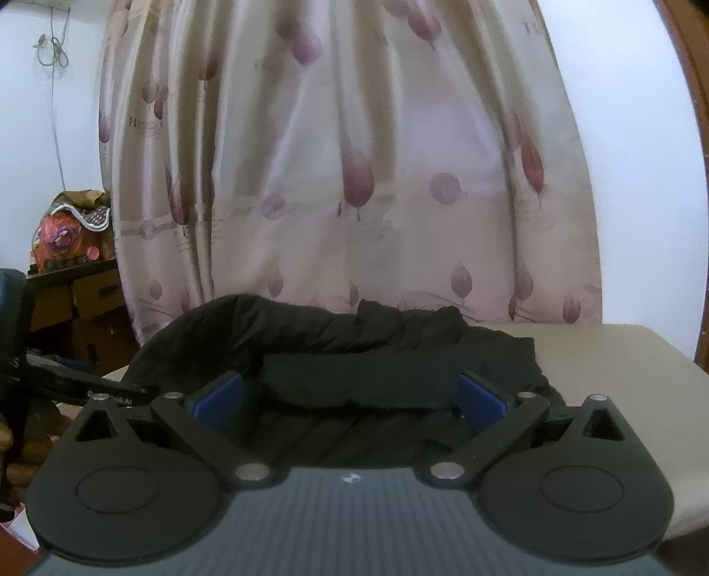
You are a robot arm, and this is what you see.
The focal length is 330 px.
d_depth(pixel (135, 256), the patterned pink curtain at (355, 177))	33.5 cm.
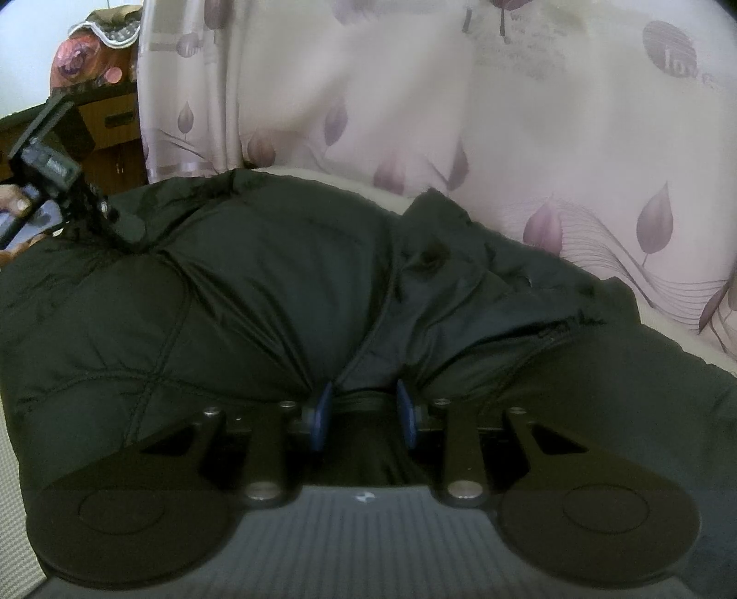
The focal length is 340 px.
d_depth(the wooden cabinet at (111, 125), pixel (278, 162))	8.3 cm.
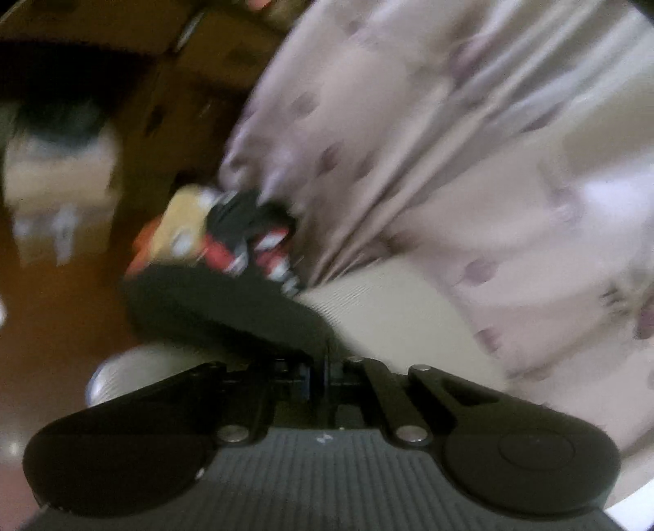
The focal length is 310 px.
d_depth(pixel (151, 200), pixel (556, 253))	24.5 cm.
